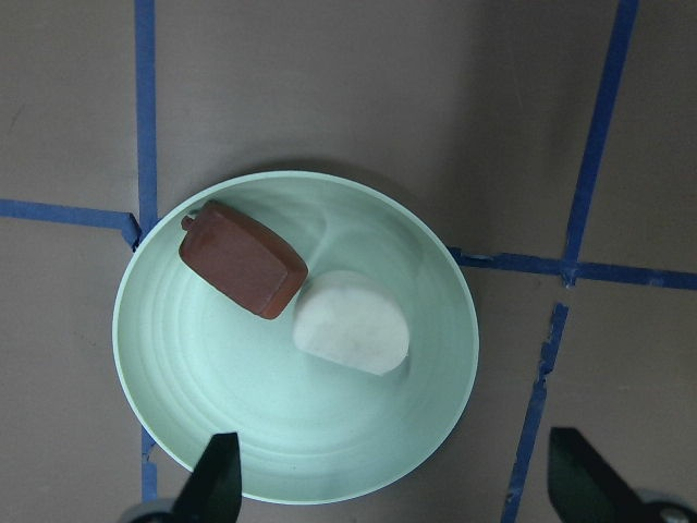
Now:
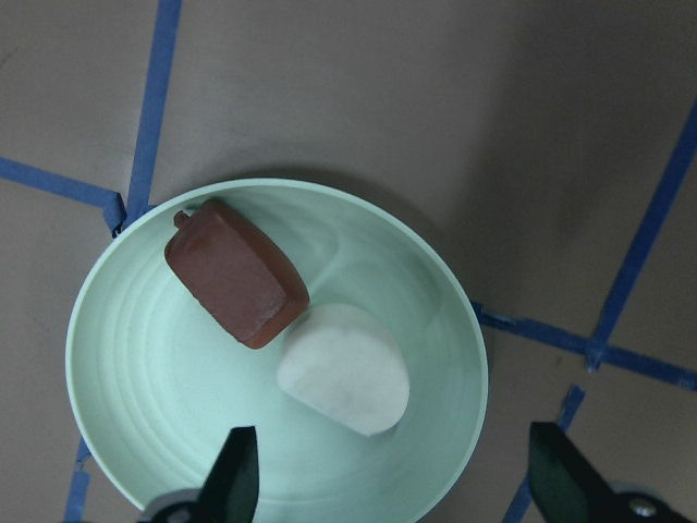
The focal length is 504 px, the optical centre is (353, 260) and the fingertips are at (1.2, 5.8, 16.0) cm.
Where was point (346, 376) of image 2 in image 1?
[351, 328]
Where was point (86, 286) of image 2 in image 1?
[119, 297]
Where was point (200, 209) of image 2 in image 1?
[202, 211]
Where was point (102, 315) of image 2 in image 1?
[141, 319]
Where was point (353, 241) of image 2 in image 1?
[337, 215]
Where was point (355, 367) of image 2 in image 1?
[359, 317]
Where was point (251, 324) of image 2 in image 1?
[262, 298]
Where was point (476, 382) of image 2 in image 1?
[466, 316]
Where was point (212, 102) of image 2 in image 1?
[196, 120]
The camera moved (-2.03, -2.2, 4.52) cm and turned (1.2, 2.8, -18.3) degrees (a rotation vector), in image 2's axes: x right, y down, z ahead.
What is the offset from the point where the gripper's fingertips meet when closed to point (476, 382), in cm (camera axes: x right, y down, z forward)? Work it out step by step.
Match in image 1: (466, 316)
Lens distortion: small
Without the rotation = (466, 316) rotated by (-1.2, -2.8, 18.3) degrees = (416, 355)
Disparity in x = 416 - 476 = -60 px
Pixels from centre = 416 - 353 = 63 px
Depth = (focal length * move right - pixels from centre * move ahead) / disparity = (504 * (-2.03) - 63 * 4.52) / (-60) = (-1023.12 - 284.76) / (-60) = -1307.88 / (-60) = 21.8 cm
Right of the camera = (x - centre x) * depth / focal length = (476 - 353) * 21.8 / 504 = 5.3 cm
Down from the camera = (y - centre y) * depth / focal length = (382 - 260) * 21.8 / 504 = 5.3 cm
From the fingertips = (right, down, depth) - fingertips = (5.3, 5.3, 21.8) - (1.2, 5.8, 16.0) = (4.1, -0.5, 5.8) cm
If I closed now, would that point be between the fingertips? no
